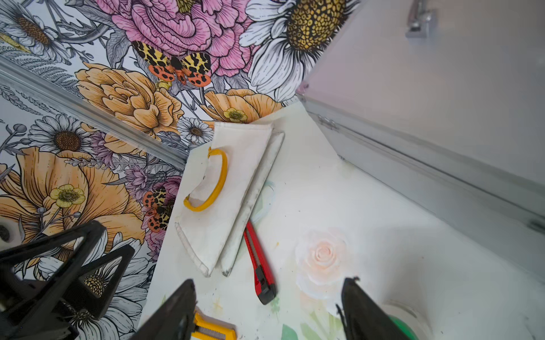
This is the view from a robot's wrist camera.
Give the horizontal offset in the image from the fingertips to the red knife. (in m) Left by 0.019 m.
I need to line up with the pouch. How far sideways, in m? Left by 0.083 m.
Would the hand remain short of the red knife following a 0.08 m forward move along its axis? Yep.
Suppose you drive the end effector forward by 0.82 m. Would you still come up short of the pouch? Nope.
